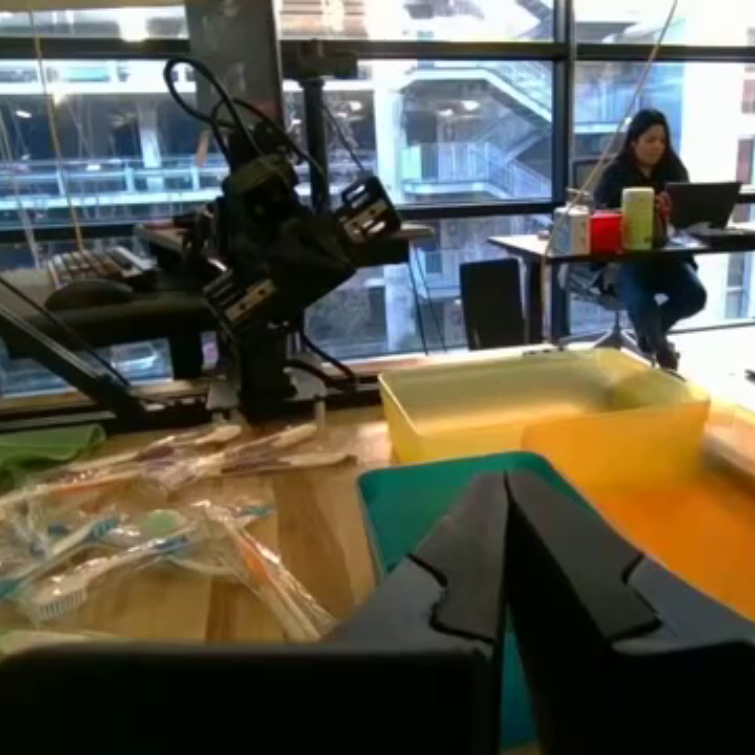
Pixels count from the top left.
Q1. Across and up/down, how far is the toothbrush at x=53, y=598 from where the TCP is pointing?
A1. 24.2 cm left and 20.5 cm down should do it.

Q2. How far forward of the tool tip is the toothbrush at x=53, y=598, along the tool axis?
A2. 22.7 cm from the fingertips.

